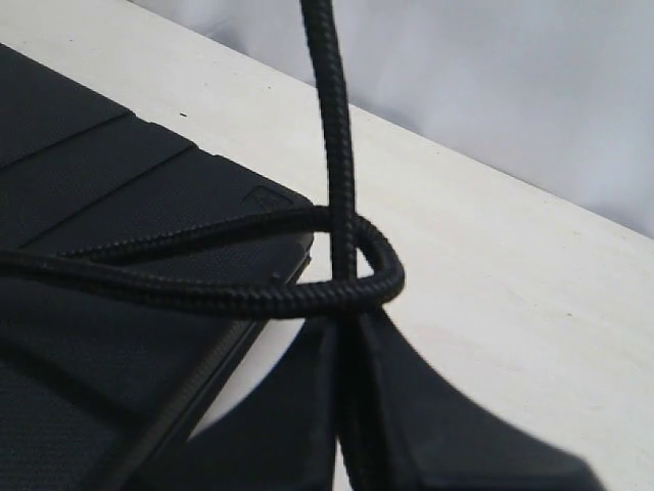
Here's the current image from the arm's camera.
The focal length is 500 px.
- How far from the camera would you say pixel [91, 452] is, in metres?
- ~0.138 m.
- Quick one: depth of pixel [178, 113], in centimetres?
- ~39.6 cm.
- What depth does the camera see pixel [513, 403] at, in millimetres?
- ~264 mm.
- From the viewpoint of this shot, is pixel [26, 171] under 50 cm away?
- Yes.
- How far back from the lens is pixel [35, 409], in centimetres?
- ~14.2 cm.
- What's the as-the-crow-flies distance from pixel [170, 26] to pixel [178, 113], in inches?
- ~7.3 in.
